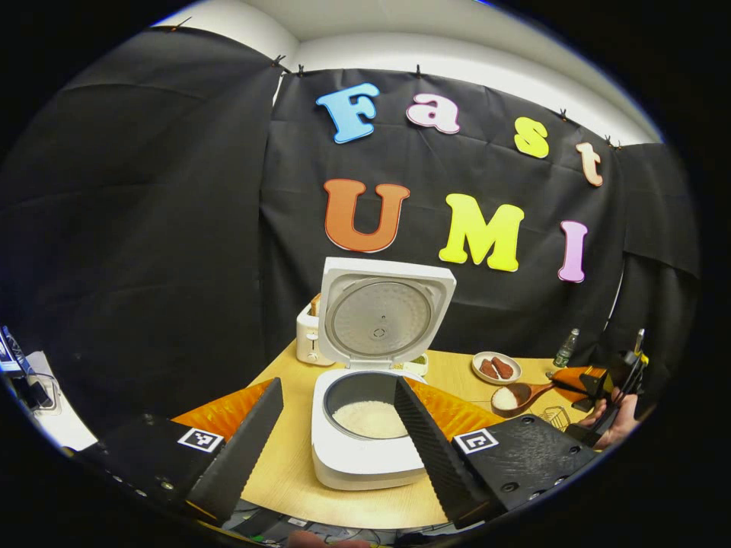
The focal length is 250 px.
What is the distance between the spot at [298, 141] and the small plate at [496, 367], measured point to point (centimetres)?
distance from the spot at [298, 141] to the small plate at [496, 367] is roughly 118.2 centimetres
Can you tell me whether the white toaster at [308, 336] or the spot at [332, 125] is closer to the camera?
Between the spot at [332, 125] and the white toaster at [308, 336], the nearer to the camera turns out to be the white toaster at [308, 336].
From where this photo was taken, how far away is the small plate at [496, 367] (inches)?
From the lens, the small plate at [496, 367] is about 26.6 inches away.
